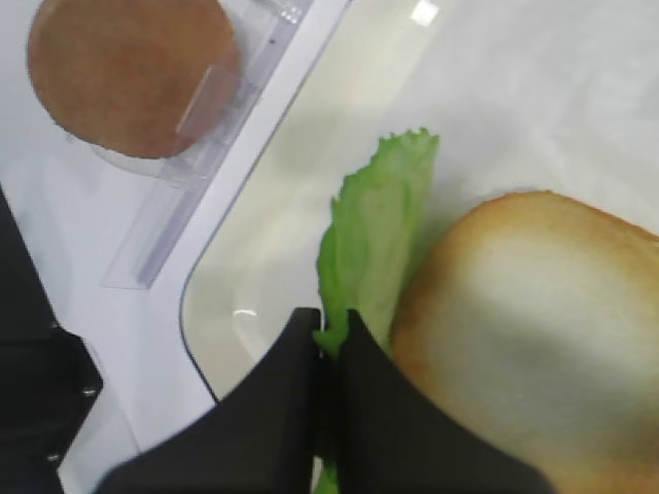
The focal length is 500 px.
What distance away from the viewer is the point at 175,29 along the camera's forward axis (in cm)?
24.0

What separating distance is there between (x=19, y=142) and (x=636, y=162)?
0.51m

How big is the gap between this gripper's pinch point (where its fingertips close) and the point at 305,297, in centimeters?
10.8

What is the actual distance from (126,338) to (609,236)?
0.932ft

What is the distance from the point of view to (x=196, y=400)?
0.892 feet

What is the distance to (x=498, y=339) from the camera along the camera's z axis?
15.6 cm

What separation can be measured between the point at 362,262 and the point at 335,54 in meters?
0.11

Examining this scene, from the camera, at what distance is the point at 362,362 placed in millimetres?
90

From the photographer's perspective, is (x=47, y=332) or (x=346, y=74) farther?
(x=47, y=332)

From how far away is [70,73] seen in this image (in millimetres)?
224

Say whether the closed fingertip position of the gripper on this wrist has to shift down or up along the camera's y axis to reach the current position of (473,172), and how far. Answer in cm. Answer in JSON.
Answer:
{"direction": "up", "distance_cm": 4.7}

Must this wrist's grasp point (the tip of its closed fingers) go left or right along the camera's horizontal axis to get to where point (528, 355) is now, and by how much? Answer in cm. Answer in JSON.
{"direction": "right", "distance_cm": 5.9}

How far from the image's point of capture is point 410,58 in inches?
8.11

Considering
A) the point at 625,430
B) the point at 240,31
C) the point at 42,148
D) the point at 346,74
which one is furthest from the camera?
the point at 42,148

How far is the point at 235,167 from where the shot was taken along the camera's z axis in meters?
0.27

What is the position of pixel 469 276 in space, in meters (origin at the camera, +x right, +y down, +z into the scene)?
(0.044, 0.015, 0.163)

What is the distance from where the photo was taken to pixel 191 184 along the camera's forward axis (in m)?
0.30

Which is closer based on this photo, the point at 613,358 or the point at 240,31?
the point at 613,358

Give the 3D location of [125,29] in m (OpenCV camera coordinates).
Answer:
(-0.093, -0.091, 0.228)

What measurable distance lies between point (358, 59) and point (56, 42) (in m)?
0.13

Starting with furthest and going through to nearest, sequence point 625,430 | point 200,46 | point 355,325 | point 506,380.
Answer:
point 200,46 > point 506,380 > point 625,430 > point 355,325

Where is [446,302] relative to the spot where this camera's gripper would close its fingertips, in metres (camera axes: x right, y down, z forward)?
(0.038, -0.002, 0.045)

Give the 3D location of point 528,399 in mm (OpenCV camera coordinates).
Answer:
(58, 49, 149)

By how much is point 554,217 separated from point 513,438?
67 millimetres

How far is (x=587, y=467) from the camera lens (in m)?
0.14

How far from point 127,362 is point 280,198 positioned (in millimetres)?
165

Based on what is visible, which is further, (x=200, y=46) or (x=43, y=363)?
(x=43, y=363)
